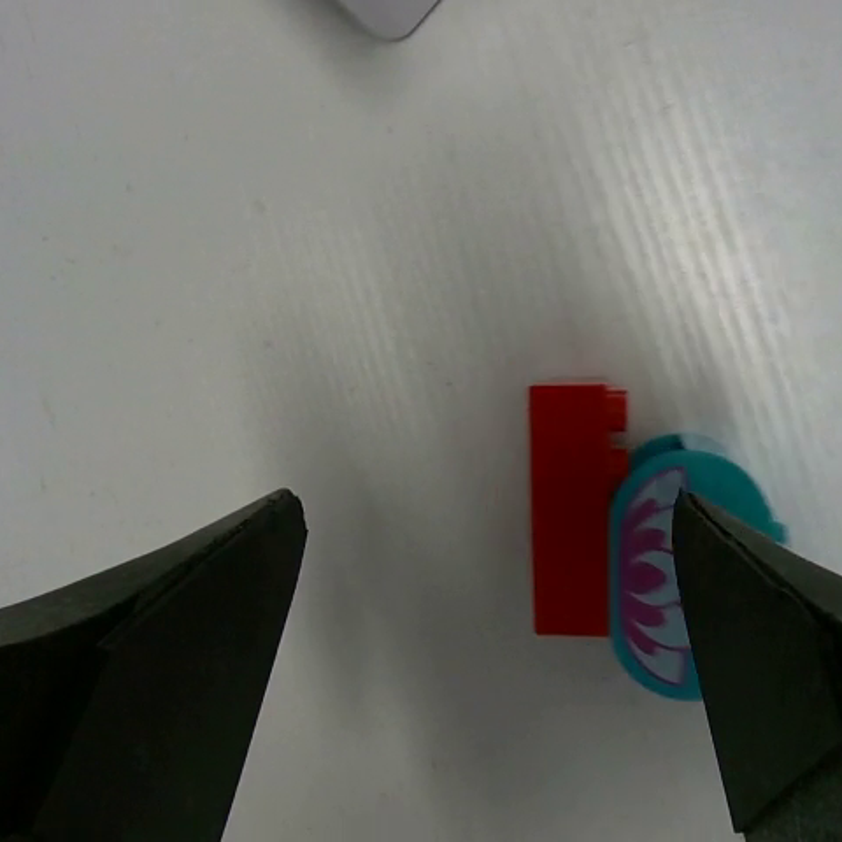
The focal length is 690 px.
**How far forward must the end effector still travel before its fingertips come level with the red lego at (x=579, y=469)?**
1.7 centimeters.

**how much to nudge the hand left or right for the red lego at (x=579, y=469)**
Right 2.2 centimeters.

